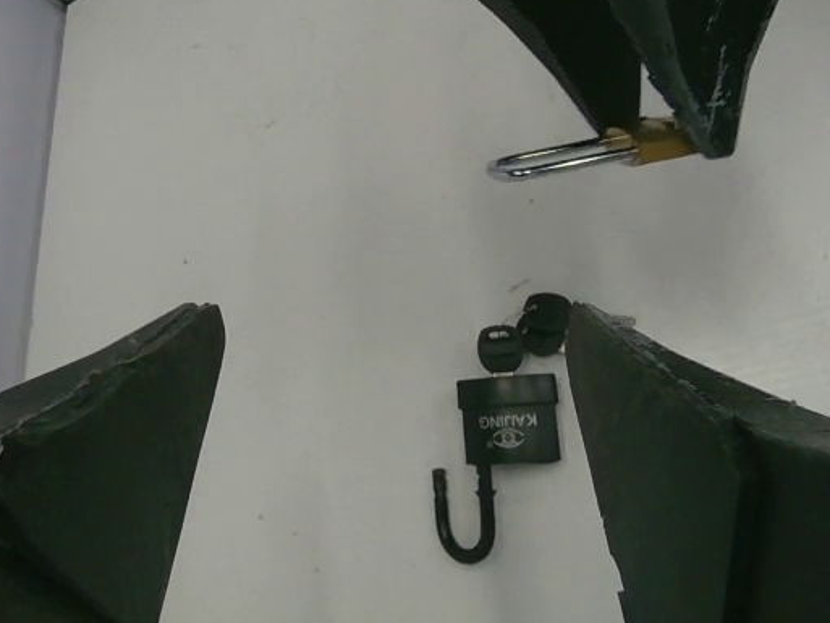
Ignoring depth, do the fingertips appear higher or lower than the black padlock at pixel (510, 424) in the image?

higher

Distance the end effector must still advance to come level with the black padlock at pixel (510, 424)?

6.6 cm

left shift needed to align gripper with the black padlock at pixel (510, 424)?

no

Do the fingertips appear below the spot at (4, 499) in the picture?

no

